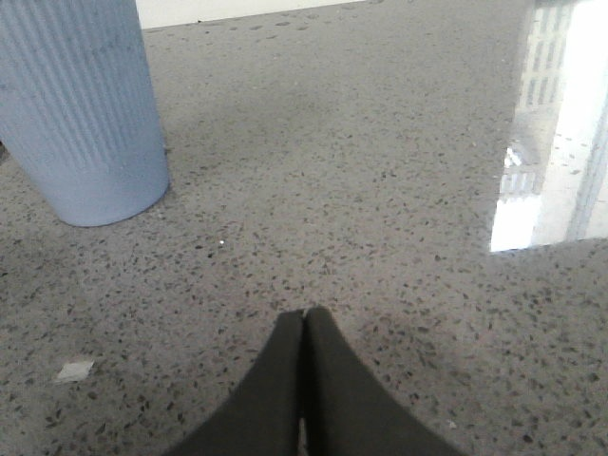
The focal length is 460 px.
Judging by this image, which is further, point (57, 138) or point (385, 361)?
point (57, 138)

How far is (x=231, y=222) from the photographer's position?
0.696 ft

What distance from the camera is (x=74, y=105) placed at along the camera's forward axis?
7.48 inches

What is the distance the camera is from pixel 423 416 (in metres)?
0.132

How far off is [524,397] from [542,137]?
0.158 m

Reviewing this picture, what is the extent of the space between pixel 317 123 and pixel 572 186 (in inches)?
5.59

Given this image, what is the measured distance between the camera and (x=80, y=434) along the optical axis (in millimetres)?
138

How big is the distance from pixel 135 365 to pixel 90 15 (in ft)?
0.419

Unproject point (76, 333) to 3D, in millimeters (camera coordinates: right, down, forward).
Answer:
(-83, 42, 168)

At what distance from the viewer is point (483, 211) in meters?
0.202

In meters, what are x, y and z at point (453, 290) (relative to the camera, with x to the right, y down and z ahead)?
(0.052, 0.026, 0.168)

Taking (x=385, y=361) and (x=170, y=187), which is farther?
(x=170, y=187)

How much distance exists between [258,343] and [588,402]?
9.9 centimetres

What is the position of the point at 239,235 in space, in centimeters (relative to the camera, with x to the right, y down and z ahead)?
(-3.0, 0.8, 20.5)

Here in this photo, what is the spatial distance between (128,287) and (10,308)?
45 mm

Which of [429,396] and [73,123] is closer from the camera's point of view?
[429,396]

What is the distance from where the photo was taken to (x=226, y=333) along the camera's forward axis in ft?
0.531

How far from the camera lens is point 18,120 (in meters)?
0.190

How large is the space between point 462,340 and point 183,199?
0.478ft

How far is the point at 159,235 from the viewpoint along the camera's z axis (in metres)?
0.210

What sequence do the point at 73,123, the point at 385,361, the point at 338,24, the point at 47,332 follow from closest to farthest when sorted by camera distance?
the point at 385,361 < the point at 47,332 < the point at 73,123 < the point at 338,24

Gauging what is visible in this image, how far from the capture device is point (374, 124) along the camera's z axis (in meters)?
0.275

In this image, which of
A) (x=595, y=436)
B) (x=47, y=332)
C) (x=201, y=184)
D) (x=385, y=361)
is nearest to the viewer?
(x=595, y=436)
